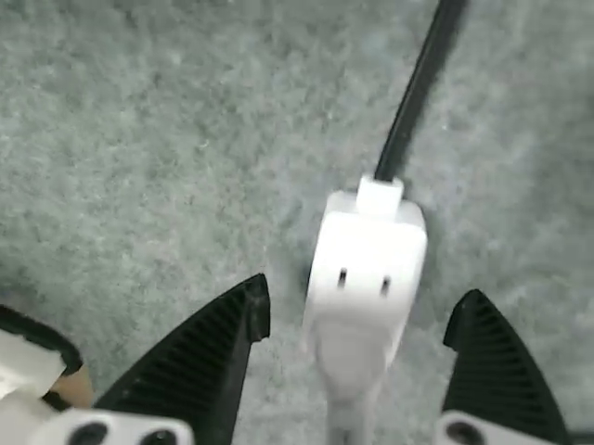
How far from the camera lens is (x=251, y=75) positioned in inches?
4.64

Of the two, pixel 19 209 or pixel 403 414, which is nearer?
pixel 19 209

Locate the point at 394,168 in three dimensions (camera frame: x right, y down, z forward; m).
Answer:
(0.030, -0.015, 0.125)

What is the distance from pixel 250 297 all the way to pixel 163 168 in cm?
5.1

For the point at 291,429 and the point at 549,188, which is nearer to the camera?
the point at 549,188

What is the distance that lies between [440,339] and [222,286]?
0.085 metres

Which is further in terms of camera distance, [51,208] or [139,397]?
[51,208]

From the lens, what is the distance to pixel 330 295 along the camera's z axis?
5.11 inches

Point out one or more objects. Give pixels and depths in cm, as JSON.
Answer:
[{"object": "grey carpeted table", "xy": [140, 111], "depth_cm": 12.6}, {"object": "white plastic two-slot outlet socket", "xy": [367, 263], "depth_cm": 12.4}]

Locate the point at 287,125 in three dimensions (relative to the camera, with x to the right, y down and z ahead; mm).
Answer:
(-2, -28, 124)

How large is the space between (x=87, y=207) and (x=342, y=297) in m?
0.090

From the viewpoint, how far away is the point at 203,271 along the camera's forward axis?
0.503 ft

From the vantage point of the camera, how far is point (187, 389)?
0.086 m

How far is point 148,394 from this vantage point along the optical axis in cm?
8.2

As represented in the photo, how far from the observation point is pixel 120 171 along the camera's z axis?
0.136m

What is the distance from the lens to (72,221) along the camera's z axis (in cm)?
14.7

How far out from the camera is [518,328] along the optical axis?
6.05 inches

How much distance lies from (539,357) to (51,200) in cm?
18.5
